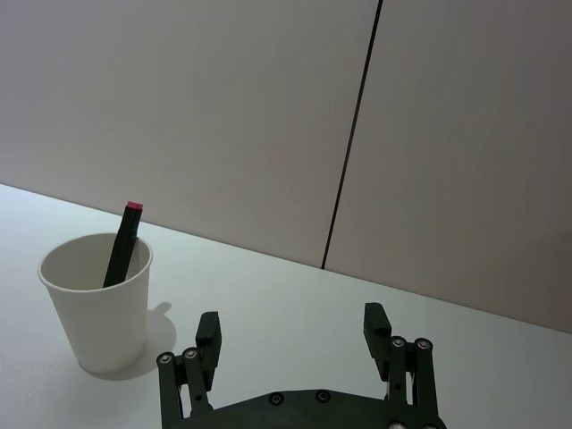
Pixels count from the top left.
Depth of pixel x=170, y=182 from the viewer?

53.3 centimetres

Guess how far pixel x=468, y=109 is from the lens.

37.8 centimetres

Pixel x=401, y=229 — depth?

46.4 centimetres

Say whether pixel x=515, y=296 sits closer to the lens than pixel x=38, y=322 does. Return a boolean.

false

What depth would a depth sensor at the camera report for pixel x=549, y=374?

41.0 centimetres

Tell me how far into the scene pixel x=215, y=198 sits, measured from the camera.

52.5 centimetres

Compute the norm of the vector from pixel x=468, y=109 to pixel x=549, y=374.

32.3 centimetres

